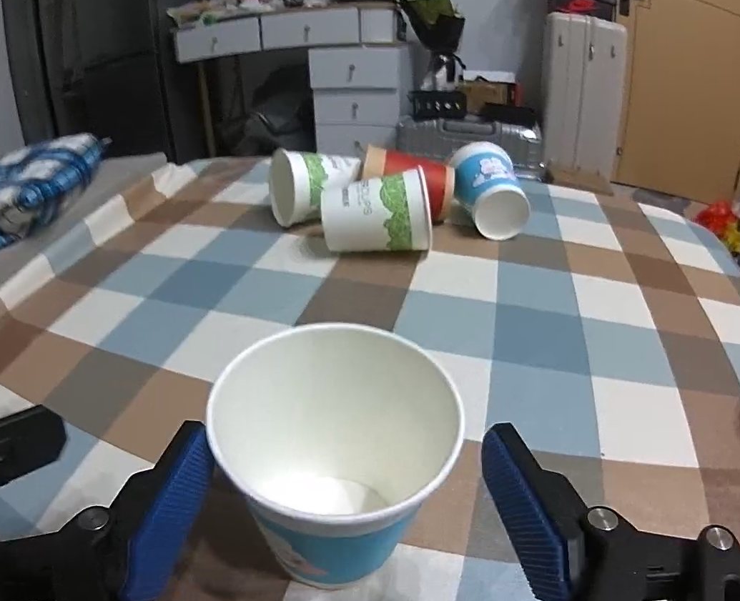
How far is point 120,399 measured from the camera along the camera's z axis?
0.22m

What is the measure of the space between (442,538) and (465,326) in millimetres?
147

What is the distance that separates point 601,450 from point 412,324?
142mm

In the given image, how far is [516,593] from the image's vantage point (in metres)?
0.14

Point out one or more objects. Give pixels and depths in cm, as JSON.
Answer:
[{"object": "checked tablecloth", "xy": [517, 315], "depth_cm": 29.1}, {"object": "blue paper cup", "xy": [334, 458], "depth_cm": 16.5}]

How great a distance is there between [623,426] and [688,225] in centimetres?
39.0

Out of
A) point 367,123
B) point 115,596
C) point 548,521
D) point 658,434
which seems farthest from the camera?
point 367,123

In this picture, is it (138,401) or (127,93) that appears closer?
(138,401)

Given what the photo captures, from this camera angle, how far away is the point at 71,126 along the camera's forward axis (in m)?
1.89

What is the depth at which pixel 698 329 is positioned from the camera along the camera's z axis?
10.81 inches

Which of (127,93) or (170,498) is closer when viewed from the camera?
(170,498)

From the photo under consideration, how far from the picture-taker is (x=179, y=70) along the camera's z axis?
1643mm

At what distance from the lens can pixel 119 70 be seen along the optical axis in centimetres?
157.9

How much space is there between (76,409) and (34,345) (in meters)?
0.10

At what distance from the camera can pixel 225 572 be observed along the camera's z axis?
0.479ft

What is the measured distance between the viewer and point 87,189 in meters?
0.41

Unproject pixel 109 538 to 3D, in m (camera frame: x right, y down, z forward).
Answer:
(-0.048, 0.044, 0.063)

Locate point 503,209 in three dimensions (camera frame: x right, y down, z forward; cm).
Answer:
(11.7, -8.0, 36.7)
